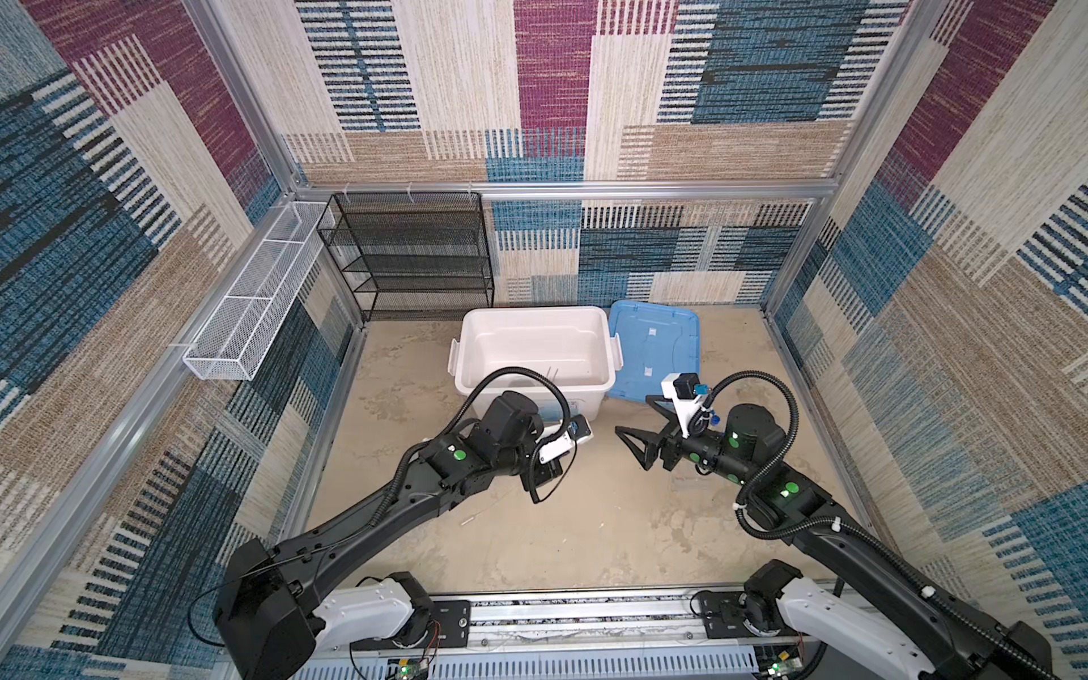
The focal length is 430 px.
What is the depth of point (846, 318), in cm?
97.3
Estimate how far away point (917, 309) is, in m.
0.781
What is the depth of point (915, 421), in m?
0.790
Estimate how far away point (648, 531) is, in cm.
84.4
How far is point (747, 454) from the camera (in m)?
0.568
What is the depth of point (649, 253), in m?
1.152
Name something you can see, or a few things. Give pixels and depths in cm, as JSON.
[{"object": "clear glass stirring rod", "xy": [471, 518], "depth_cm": 86.1}, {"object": "black wire shelf rack", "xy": [398, 253], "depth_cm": 111.7}]
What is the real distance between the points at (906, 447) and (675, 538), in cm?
46.6
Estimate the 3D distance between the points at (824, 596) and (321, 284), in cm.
119.4
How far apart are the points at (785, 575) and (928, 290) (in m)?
0.551
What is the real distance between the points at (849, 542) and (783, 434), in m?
0.133
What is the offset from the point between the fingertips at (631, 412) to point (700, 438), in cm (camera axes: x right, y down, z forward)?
8.5, 2.5, -8.9
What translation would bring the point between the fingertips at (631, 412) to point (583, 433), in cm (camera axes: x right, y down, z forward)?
-8.7, 1.8, -8.9
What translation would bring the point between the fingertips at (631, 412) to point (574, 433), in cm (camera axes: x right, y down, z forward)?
-10.2, 1.9, -8.8
